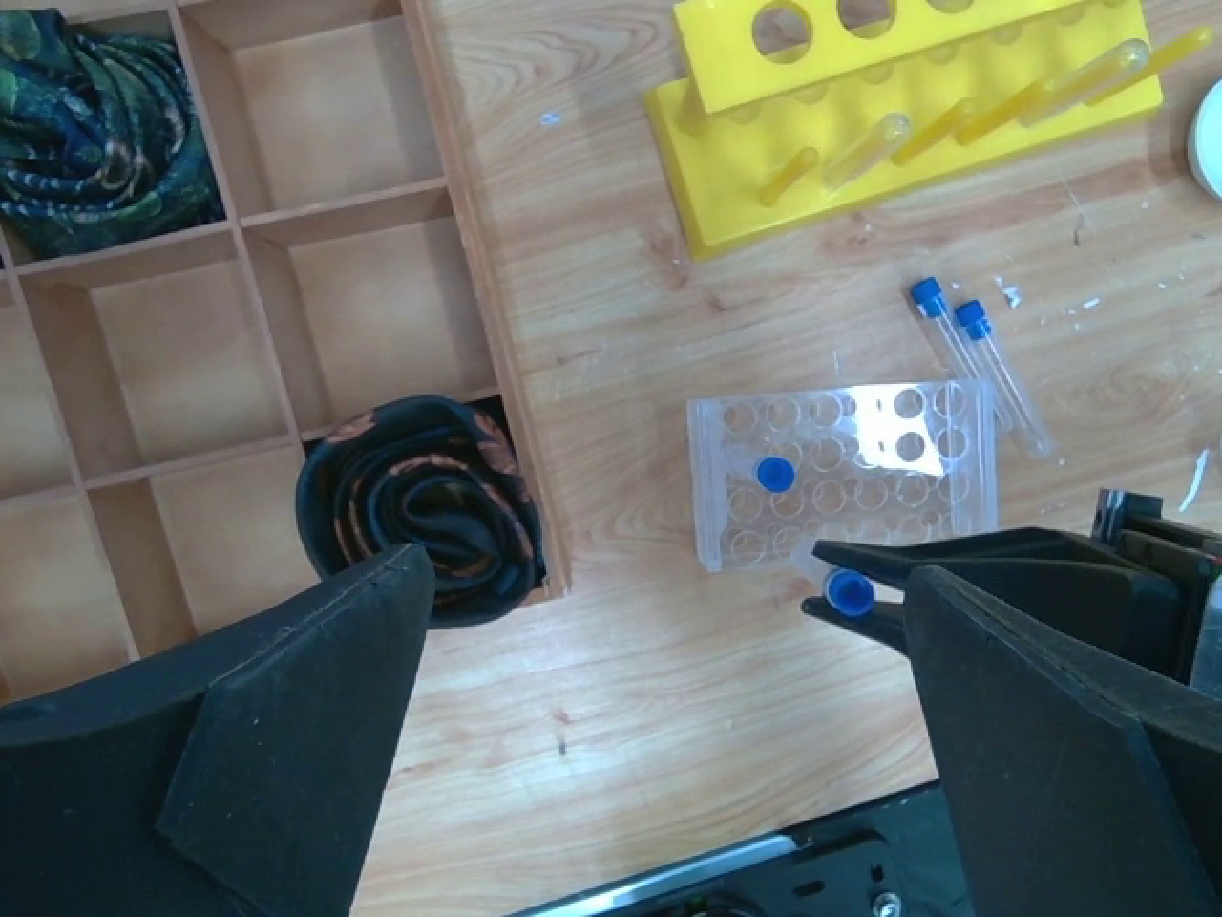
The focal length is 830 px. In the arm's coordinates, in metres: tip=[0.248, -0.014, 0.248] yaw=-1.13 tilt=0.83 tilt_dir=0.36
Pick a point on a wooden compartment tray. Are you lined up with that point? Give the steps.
Wooden compartment tray: at (130, 287)
Going straight down, the gripper lands at: (621, 482)
Gap right in the image ≈ -0.213 m
Gap up in the image ≈ 0.082 m
Image right, in the arm's axes = (cos(yaw), sin(yaw)) = (cos(-1.13), sin(-1.13)) = (0.427, -0.904)
Image up, in the arm's axes = (-sin(yaw), cos(yaw)) = (0.904, 0.427)
Move = gap right * image right + gap up * image up = -0.213 * (0.427, -0.904) + 0.082 * (0.904, 0.427) = (-0.017, 0.228) m
Goal = tip + move = (0.248, -0.014) + (-0.017, 0.228) = (0.231, 0.214) m
Distance to move = sqrt((-0.017)^2 + 0.228^2) = 0.229 m
Lined up (within 0.02 m)? 0.229 >= 0.02, so no
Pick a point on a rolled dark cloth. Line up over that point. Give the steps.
Rolled dark cloth: at (419, 507)
Going straight down, the gripper lands at: (621, 482)
Gap right in the image ≈ -0.079 m
Gap up in the image ≈ -0.007 m
Image right, in the arm's axes = (cos(yaw), sin(yaw)) = (cos(-1.13), sin(-1.13)) = (0.427, -0.904)
Image up, in the arm's axes = (-sin(yaw), cos(yaw)) = (0.904, 0.427)
Move = gap right * image right + gap up * image up = -0.079 * (0.427, -0.904) + (-0.007) * (0.904, 0.427) = (-0.040, 0.068) m
Goal = tip + move = (0.248, -0.014) + (-0.040, 0.068) = (0.208, 0.054) m
Distance to move = sqrt((-0.040)^2 + 0.068^2) = 0.079 m
Already lined up (within 0.02 m)? 0.079 >= 0.02, so no
